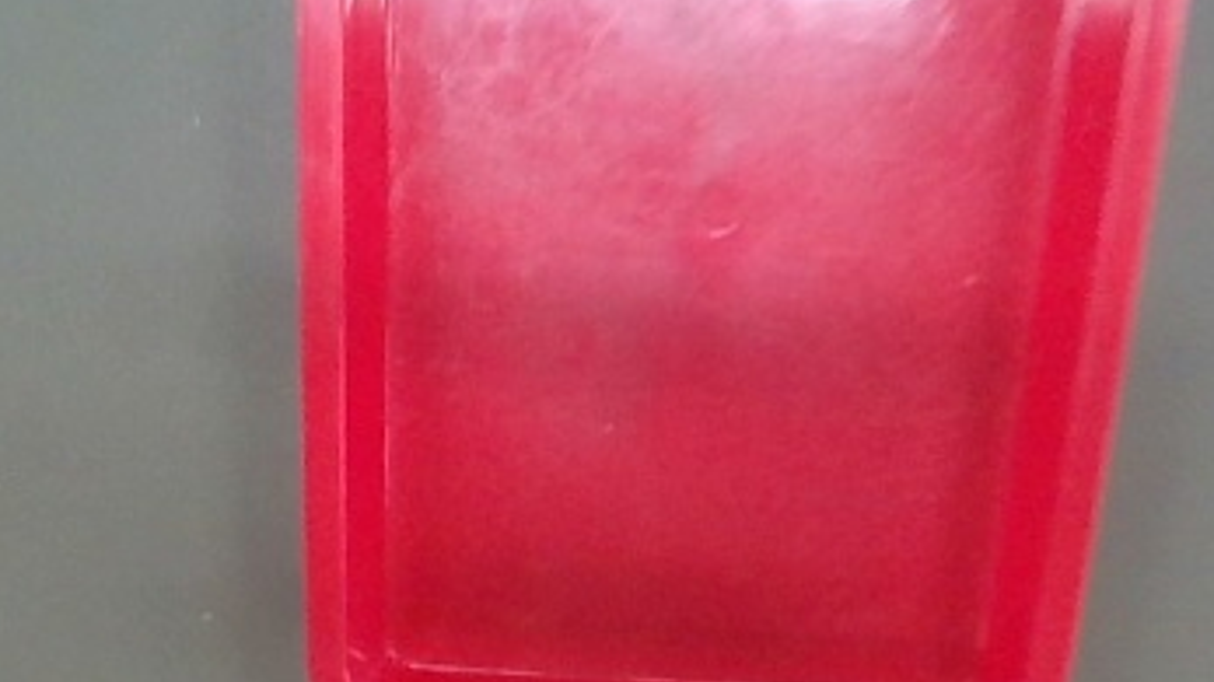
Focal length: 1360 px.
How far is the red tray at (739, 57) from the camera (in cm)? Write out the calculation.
Physical size ≈ 26.2 cm
Opposite edges: (307, 230), (1135, 272)
Size in the image = √((1135 − 307)² + (272 − 230)²) = 829 px
Distance from the camera = focal length × physical size ÷ size in the image = 1360 × 26.2 ÷ 829 = 43.0 cm
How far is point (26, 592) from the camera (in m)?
0.502
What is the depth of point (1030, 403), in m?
0.461
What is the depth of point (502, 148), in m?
0.447
